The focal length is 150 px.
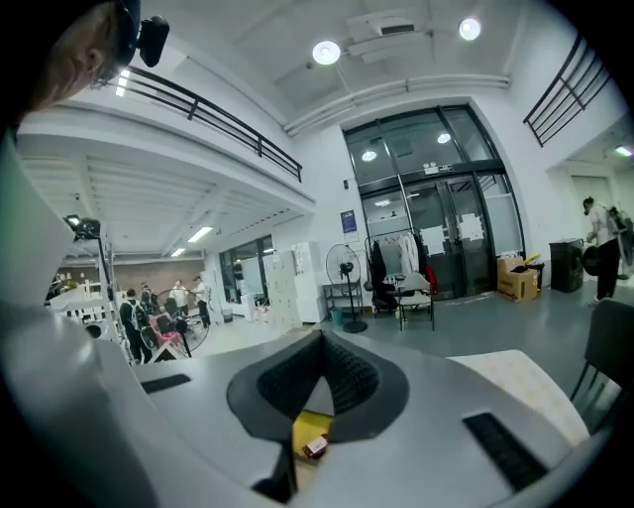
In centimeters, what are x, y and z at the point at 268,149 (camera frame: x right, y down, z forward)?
(-104.9, -212.8, 258.8)

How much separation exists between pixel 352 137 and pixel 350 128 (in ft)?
0.96

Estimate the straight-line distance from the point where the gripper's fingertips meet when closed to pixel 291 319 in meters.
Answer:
3.87

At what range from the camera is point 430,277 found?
95.28 inches

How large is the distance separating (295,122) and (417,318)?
538.8 cm

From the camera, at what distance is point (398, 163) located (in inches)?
122.30

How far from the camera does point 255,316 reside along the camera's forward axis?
4158 millimetres

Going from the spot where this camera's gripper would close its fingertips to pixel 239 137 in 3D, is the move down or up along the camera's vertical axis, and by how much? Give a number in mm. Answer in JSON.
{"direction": "up", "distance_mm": 2004}

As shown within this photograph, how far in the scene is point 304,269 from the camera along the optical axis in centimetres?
336.3

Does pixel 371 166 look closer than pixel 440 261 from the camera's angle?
No

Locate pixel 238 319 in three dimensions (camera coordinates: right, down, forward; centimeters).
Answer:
(-285.4, 228.0, 456.2)

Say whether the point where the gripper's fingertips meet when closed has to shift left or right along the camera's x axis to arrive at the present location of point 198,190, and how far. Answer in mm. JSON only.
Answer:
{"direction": "left", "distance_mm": 2125}

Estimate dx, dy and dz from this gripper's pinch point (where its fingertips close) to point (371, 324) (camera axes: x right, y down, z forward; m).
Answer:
(0.957, 1.258, 2.437)

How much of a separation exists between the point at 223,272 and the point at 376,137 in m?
7.24

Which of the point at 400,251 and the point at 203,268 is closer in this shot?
the point at 400,251

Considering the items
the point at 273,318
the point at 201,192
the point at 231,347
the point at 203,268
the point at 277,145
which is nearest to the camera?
the point at 201,192

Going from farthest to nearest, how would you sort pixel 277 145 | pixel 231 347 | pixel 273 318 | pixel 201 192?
pixel 273 318 → pixel 277 145 → pixel 231 347 → pixel 201 192

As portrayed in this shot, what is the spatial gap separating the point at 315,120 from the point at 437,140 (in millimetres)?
3215

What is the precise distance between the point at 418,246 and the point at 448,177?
1995 millimetres

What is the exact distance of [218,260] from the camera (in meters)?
5.57

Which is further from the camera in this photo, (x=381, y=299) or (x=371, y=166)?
(x=371, y=166)

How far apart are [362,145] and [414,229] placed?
2.64 m

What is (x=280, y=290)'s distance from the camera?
3624 millimetres

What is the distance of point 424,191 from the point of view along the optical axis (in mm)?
2872

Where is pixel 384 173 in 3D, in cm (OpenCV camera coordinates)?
(157.7, -199.0, 325.3)

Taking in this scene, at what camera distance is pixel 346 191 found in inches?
129.09

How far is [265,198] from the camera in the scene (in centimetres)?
242.2
